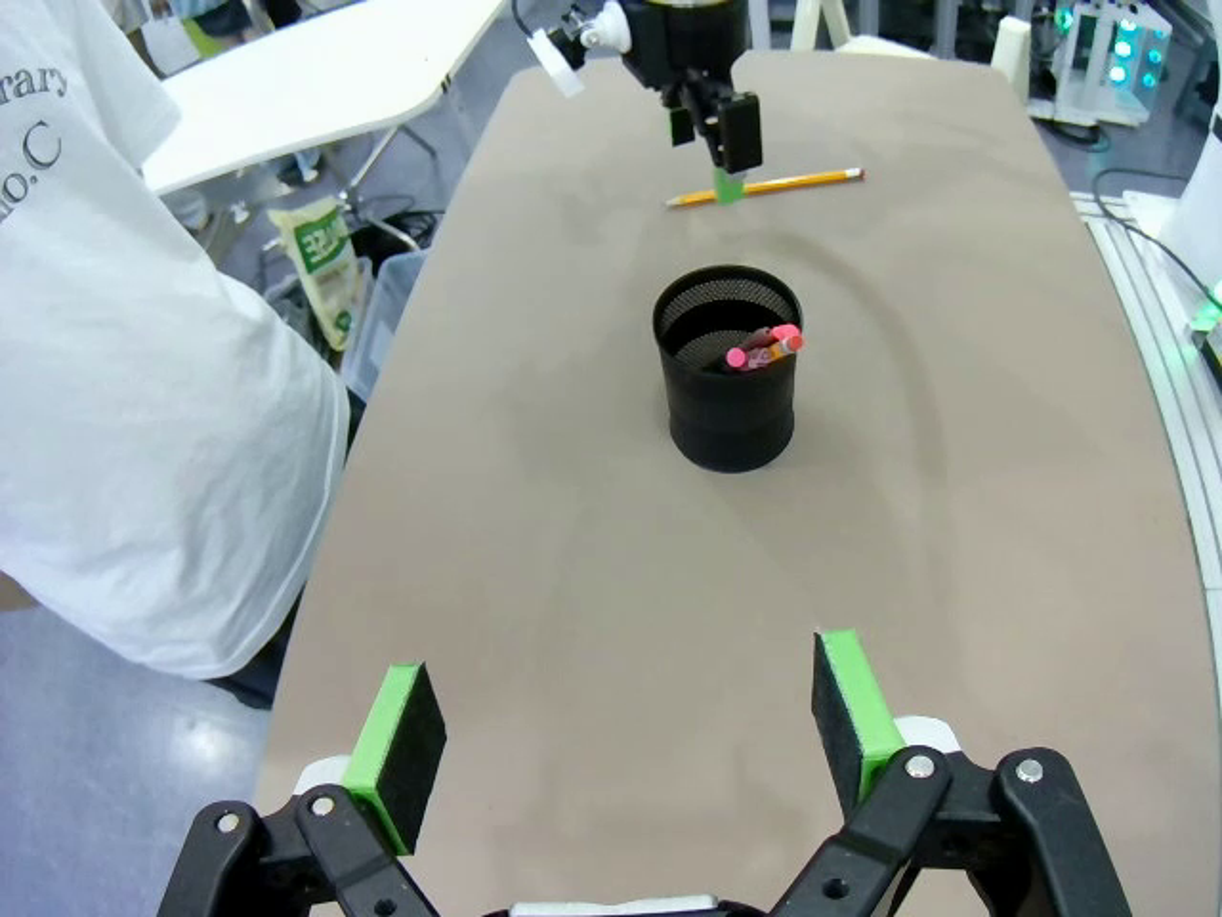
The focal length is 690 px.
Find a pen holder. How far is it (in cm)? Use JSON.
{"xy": [732, 419], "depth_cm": 38.7}
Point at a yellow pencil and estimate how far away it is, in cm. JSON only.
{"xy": [774, 186], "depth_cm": 56.3}
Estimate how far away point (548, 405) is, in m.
0.48
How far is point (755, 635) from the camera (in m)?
0.38
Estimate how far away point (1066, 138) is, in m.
1.84
